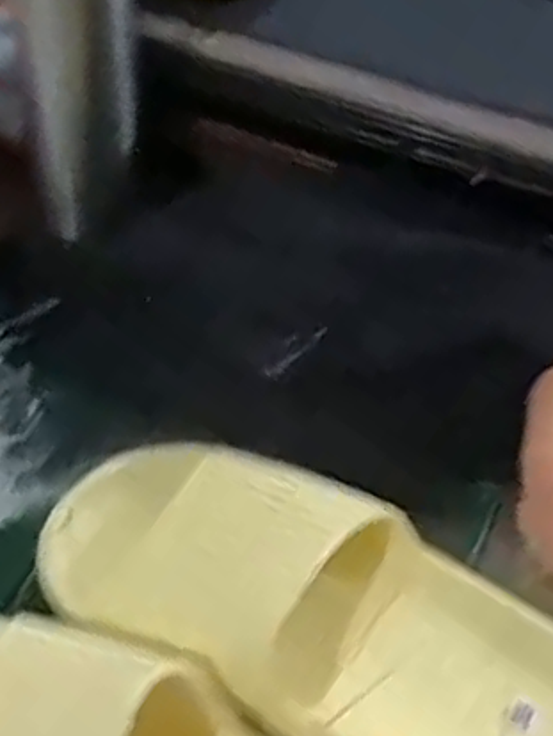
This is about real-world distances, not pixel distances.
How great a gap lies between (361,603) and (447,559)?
4.1cm

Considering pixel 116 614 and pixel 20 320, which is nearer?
pixel 116 614

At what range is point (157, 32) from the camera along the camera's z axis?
1.698 feet

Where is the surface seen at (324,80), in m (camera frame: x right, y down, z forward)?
(0.024, -0.143, 0.507)

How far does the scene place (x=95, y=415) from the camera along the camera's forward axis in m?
0.454

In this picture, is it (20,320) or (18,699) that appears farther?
(20,320)

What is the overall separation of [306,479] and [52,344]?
5.20 inches

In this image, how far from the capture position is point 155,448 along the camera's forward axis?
0.445 metres

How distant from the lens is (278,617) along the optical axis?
0.411 meters

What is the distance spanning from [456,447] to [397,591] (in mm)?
65

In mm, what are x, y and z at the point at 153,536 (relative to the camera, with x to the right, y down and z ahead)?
(-52, 70, 429)

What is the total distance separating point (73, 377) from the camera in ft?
1.509

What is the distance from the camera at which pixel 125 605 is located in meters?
0.415

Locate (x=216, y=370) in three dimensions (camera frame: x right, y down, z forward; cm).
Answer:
(-2.7, 0.1, 44.8)

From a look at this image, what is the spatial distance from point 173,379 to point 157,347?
1.6 cm

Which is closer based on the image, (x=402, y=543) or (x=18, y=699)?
(x=18, y=699)

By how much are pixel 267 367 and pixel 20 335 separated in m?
0.119

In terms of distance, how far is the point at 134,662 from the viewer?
39.6 centimetres

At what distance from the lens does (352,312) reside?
448 mm

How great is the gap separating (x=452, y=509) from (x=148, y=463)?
13.1cm

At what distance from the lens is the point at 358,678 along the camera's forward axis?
406 mm
